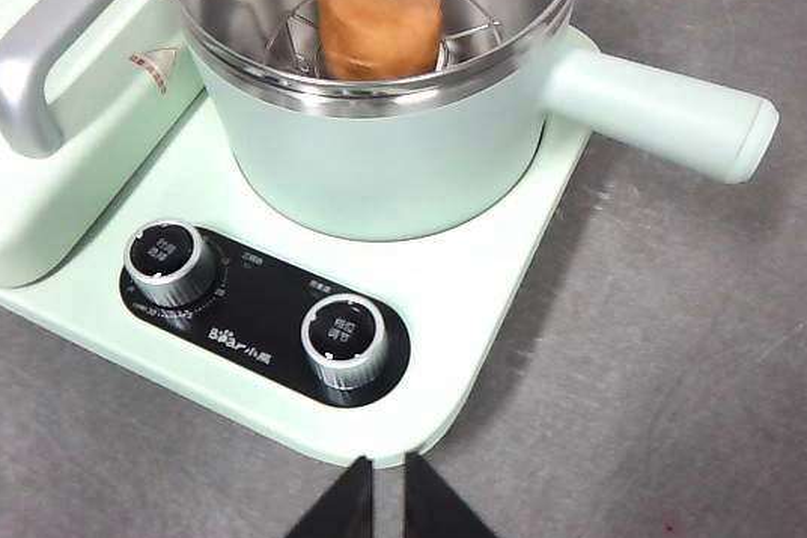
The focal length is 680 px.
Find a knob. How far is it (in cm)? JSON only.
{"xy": [170, 262], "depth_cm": 28.1}
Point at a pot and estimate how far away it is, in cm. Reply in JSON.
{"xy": [384, 158], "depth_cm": 25.3}
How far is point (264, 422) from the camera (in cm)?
26.9
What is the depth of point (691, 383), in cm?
32.3
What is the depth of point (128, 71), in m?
0.31
